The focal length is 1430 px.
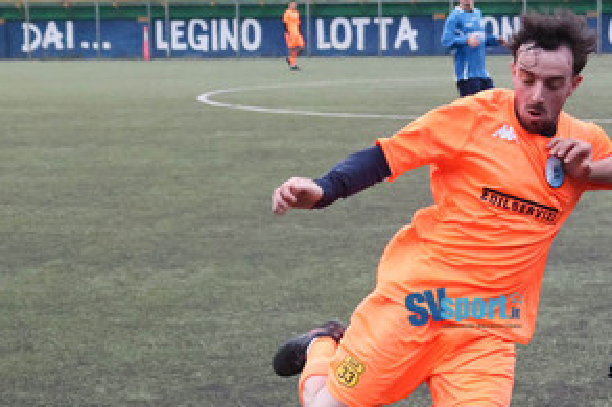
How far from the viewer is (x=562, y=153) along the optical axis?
4.07m

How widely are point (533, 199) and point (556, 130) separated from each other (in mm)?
224

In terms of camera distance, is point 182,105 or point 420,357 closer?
point 420,357

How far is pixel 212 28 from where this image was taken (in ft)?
143

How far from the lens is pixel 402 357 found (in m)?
4.14

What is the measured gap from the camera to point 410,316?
4146mm

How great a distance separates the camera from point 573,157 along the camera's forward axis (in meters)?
4.04

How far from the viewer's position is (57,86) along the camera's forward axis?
92.0 ft

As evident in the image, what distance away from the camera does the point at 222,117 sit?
19668 mm

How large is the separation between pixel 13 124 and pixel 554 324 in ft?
43.8

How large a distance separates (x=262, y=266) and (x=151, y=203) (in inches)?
114

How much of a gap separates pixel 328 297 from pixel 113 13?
37.5 metres

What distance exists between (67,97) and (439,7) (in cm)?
1877

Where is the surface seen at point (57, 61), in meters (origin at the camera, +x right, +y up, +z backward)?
(-7.06, 4.05, -42.00)

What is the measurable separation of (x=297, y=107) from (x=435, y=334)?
55.8 ft

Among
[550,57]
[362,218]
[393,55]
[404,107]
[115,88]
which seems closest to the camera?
[550,57]

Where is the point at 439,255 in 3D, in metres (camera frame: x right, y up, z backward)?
(0.39, -0.15, -4.19)

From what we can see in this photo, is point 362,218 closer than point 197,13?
Yes

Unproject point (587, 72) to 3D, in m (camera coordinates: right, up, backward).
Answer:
(5.89, 2.76, -29.57)

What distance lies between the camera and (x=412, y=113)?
18.8 meters

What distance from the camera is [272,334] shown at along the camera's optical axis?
694 centimetres

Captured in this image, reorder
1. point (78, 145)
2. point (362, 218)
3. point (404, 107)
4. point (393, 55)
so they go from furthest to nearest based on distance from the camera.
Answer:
point (393, 55), point (404, 107), point (78, 145), point (362, 218)

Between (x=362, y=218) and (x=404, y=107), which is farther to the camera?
(x=404, y=107)
